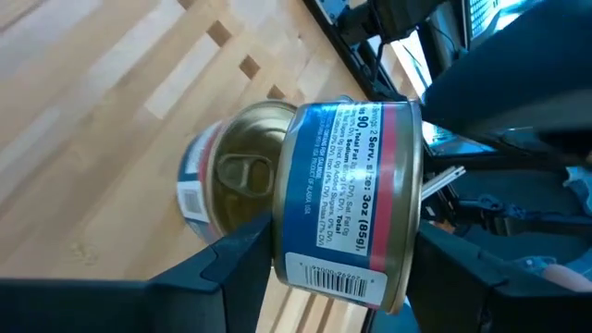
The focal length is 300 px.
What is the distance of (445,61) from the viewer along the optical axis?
67.7 centimetres

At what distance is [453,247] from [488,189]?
82.2cm

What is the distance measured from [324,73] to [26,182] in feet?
1.472

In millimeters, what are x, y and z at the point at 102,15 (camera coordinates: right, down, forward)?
(-93, -73, 140)

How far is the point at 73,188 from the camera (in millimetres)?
131

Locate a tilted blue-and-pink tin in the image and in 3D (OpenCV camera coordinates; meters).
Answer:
(347, 200), at (0.014, 0.009, 0.085)

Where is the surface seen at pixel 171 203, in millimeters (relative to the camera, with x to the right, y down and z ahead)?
(-69, 19, 162)

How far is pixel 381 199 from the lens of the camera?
82mm

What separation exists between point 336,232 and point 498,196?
84.6 centimetres

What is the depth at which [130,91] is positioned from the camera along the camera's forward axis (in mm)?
149

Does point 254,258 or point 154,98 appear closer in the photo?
point 254,258

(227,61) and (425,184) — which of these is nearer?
(227,61)

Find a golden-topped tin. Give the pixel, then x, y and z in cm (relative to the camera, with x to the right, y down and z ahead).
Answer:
(235, 180), at (-2.9, 0.5, 14.0)

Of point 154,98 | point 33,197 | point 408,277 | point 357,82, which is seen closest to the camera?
point 408,277

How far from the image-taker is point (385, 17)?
44.6 cm

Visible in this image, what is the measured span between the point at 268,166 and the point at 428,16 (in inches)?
16.14

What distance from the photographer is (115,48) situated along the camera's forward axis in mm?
144

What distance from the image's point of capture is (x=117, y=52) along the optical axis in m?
0.145

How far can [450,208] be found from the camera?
754mm
